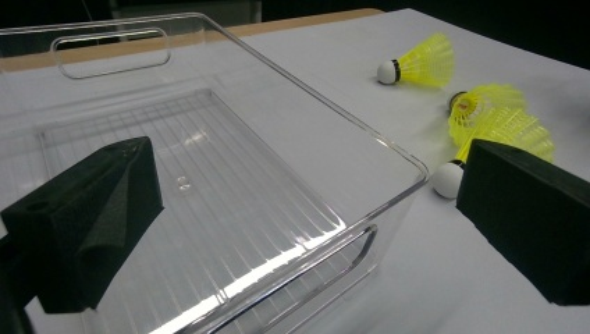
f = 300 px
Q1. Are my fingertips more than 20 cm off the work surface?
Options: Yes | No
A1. No

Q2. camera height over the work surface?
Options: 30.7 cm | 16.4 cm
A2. 16.4 cm

